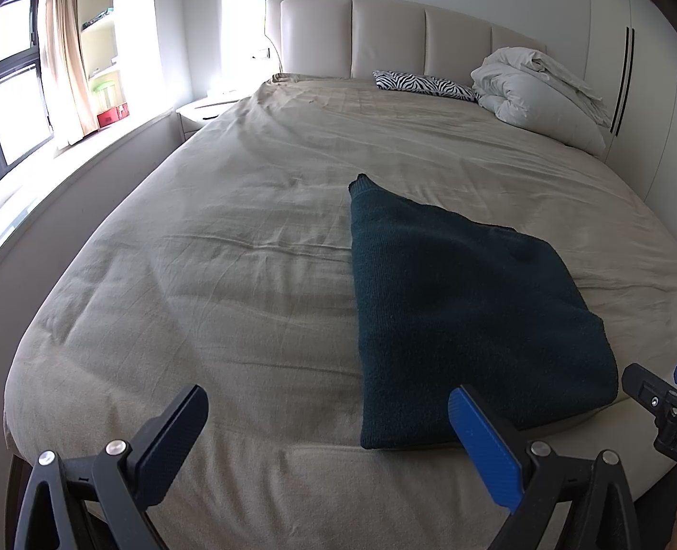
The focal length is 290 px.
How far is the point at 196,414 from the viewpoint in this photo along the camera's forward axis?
8.7 cm

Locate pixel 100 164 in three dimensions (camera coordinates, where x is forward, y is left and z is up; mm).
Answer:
(973, 1114, 560)

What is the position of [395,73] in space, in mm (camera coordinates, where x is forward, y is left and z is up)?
(1380, -338, 1167)

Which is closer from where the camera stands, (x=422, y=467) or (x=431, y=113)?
(x=422, y=467)

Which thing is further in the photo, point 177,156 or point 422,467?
point 177,156

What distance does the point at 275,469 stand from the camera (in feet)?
0.492

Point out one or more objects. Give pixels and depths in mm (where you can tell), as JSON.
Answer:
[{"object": "zebra-print pillow", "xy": [422, 84], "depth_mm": 1310}, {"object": "bed", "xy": [231, 265], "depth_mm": 280}, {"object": "dark teal knit garment", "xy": [465, 313], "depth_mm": 195}, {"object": "window ledge", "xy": [40, 170]}]

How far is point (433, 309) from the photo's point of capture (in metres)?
0.195

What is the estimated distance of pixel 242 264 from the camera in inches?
11.06

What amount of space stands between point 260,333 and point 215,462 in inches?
4.22

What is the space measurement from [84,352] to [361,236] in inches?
11.28

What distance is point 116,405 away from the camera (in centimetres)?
16.4

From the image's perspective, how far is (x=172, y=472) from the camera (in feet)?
0.210

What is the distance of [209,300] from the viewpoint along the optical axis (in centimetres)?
24.7

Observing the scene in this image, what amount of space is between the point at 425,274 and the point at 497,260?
0.094 m

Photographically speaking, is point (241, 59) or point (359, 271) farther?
point (241, 59)

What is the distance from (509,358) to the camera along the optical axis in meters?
0.172

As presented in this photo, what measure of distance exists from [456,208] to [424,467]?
1.105 feet
